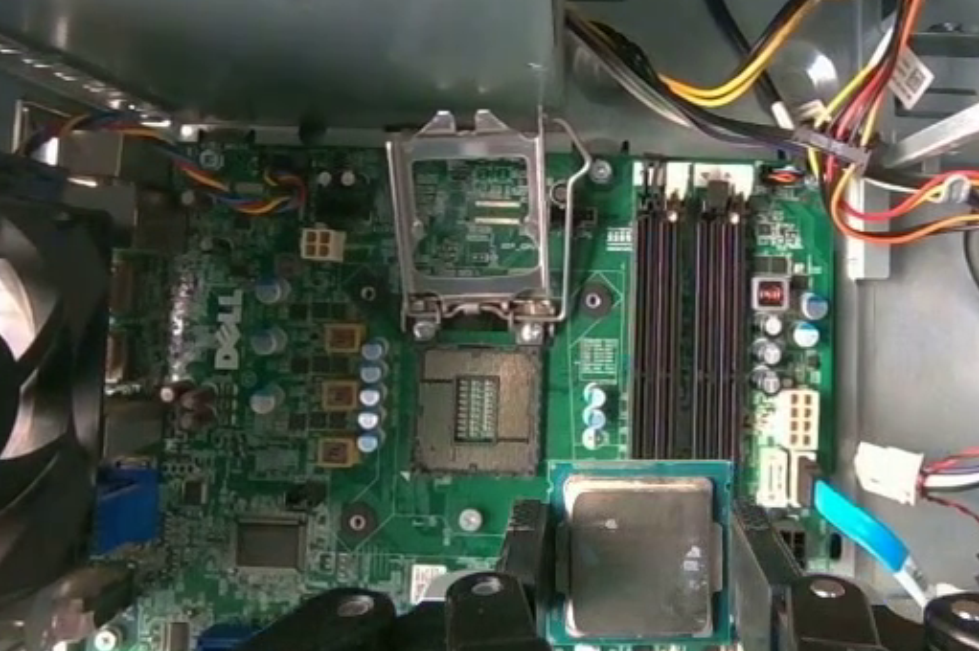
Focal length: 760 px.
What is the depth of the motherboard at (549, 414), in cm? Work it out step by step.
Real size ≈ 22.2 cm
Edge pixels: (163, 414), (834, 414)
Apparent size = 834 − 163 = 671 px
Depth = focal length × real size ÷ apparent size = 760 × 22.2 ÷ 671 = 25.1 cm
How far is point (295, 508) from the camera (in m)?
0.243
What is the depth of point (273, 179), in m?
0.236
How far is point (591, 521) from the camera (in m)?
0.154
